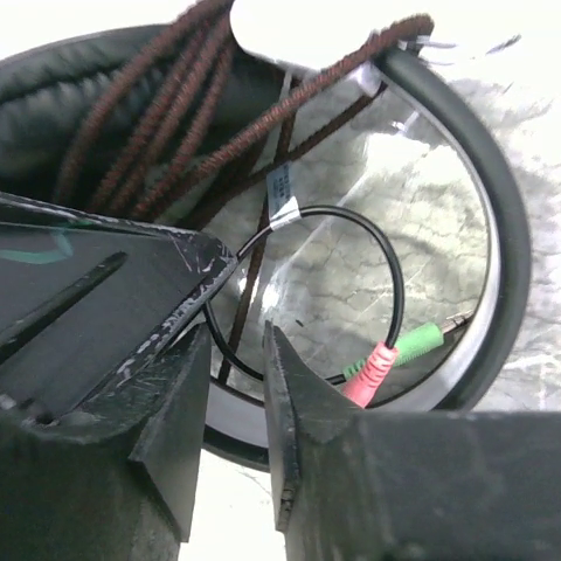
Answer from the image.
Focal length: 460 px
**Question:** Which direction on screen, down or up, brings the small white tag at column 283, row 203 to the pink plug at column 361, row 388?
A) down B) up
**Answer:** A

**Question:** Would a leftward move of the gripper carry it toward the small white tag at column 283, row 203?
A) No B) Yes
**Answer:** A

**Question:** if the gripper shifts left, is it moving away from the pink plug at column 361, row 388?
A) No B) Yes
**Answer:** B

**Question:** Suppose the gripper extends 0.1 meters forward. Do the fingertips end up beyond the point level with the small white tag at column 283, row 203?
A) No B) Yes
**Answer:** B

